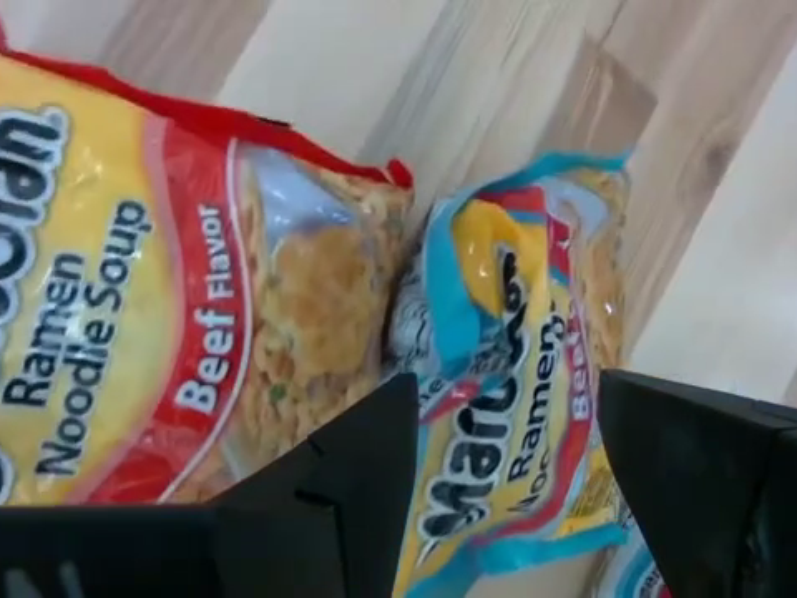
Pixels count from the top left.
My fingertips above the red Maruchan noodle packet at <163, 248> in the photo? No.
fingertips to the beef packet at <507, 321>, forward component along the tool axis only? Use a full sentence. The approach depth from the fingertips to the beef packet at <507, 321> is about 2.3 cm.
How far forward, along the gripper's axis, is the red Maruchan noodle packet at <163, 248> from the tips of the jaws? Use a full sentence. The axial distance from the jaws to the red Maruchan noodle packet at <163, 248> is 3.3 cm.
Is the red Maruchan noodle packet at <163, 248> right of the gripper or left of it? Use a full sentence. Compared with the jaws, the red Maruchan noodle packet at <163, 248> is off to the left.
